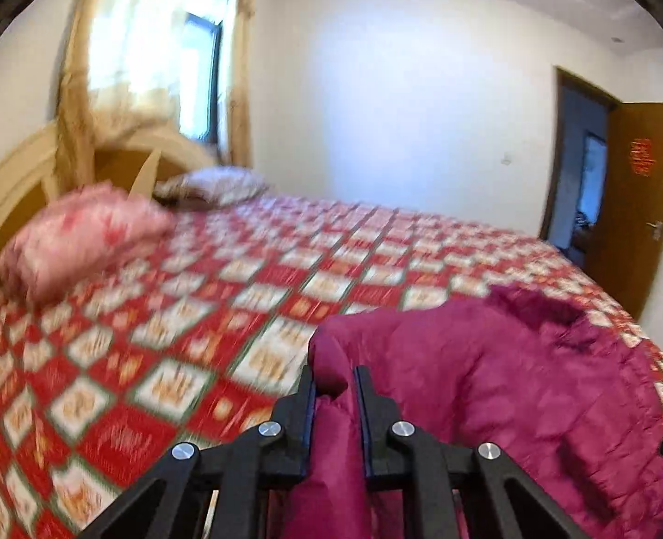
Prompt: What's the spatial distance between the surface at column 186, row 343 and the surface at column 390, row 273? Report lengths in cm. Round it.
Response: 44 centimetres

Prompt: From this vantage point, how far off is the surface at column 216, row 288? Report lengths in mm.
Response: 501 millimetres

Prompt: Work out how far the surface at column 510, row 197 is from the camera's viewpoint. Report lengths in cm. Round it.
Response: 195 centimetres

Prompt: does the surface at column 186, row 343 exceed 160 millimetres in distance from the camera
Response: yes

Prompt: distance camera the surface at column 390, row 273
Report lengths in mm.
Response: 619 millimetres

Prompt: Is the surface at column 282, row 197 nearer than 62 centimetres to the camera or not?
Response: no

